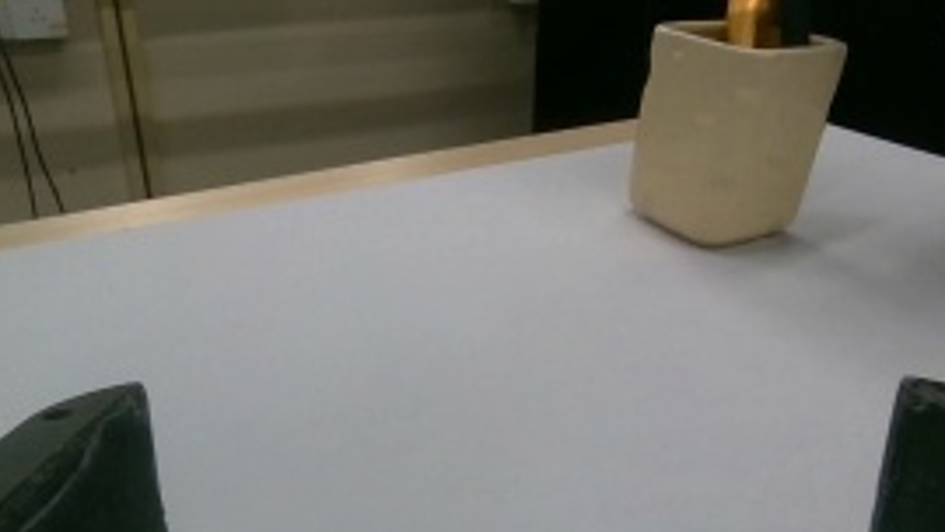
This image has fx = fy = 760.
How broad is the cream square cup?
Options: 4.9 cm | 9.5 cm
9.5 cm
